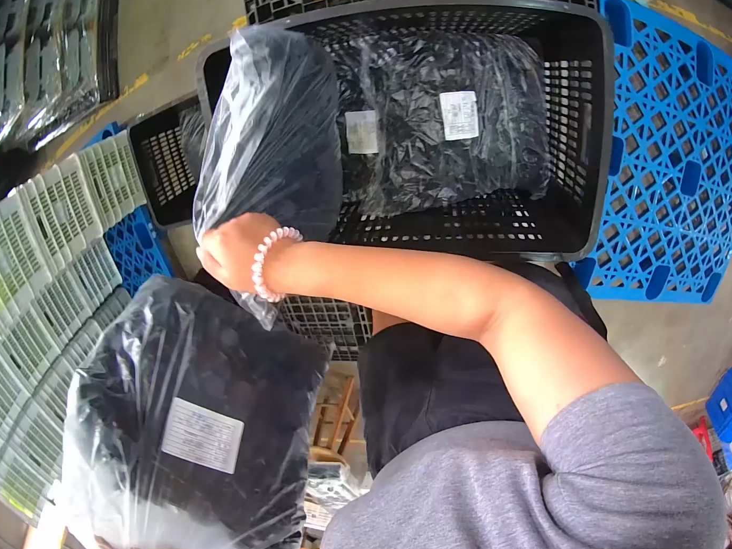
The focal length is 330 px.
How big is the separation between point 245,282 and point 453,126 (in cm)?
38.6

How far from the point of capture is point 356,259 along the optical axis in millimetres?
282

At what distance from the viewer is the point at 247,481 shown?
0.28 meters

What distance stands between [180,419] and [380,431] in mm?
294

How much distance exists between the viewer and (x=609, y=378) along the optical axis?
0.548 ft

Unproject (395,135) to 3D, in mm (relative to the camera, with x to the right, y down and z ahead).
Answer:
(45, -228, 500)

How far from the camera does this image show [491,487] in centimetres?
15.8

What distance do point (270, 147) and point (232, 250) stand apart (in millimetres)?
135

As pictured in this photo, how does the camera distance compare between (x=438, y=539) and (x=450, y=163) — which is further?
(x=450, y=163)

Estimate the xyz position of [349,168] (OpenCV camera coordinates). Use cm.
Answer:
(-3.3, -19.6, 58.7)

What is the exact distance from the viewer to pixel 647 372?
57.68 inches

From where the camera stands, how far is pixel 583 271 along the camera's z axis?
1098mm

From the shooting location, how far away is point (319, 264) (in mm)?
282

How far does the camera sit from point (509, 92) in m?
0.44

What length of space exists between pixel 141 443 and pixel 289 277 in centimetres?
22.6

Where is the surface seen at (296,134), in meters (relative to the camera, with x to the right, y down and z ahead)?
(-0.088, -0.172, 0.372)

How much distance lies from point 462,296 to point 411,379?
9.79 inches

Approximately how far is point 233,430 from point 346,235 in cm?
35.4

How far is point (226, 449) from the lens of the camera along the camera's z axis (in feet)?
0.91
